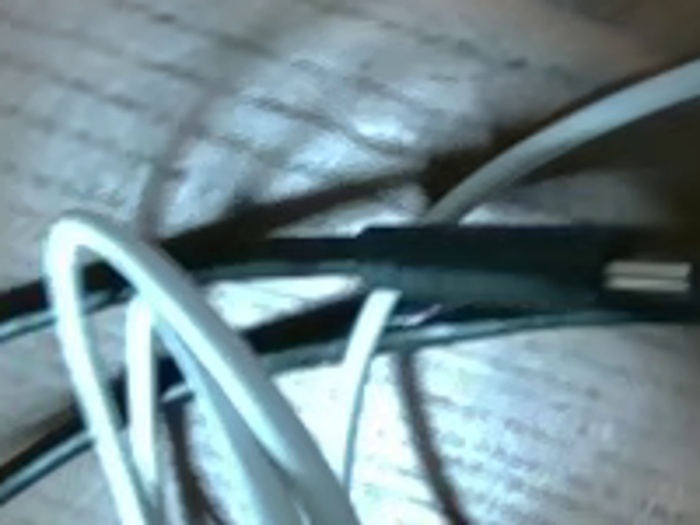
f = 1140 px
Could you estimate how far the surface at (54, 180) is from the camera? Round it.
~13 cm
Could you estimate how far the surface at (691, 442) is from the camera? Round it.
~12 cm
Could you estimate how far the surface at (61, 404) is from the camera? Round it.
~15 cm
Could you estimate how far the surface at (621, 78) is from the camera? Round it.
~11 cm
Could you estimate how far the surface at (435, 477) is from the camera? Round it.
~14 cm
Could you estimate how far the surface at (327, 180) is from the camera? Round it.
~12 cm
